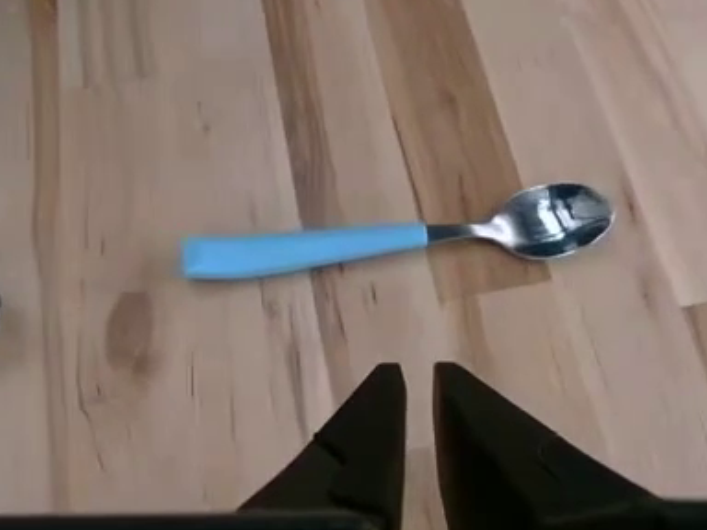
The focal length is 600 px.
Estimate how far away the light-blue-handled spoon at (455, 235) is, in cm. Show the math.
Real size ≈ 15.9 cm
Edges: (185, 275), (613, 212)
Apparent size = √((613 - 185)² + (275 - 212)²) = 433 px
Distance = focal length × real size / apparent size = 600 × 15.9 / 433 = 22.0 cm
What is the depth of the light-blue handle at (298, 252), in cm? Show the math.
Real size ≈ 8.7 cm
Edges: (182, 260), (426, 244)
Apparent size = √((426 - 182)² + (260 - 244)²) = 245 px
Distance = focal length × real size / apparent size = 600 × 8.7 / 245 = 21.3 cm
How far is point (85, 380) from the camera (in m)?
0.20
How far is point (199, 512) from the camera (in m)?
0.20
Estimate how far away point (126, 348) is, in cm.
20.6
